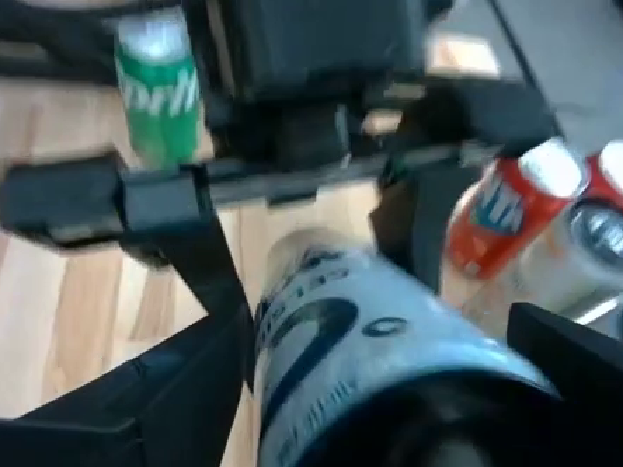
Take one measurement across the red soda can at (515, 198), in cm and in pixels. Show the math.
Physical size ≈ 12.8 cm
Edge pixels: (451, 259), (568, 149)
Size in pixels = √((568 - 451)² + (259 - 149)²) = 161 px
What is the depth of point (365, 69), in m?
0.107
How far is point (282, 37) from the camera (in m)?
0.099
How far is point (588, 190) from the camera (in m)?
0.336
